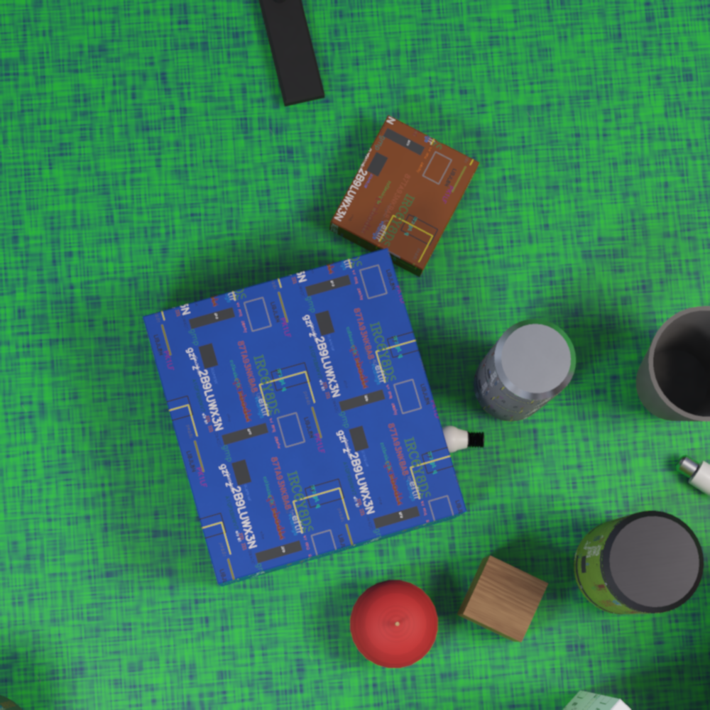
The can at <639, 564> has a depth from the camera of 1.17 metres.
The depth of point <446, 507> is 1.21 metres.
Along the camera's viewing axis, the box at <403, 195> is 1.30 metres out.
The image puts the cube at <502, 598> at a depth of 1.24 metres.
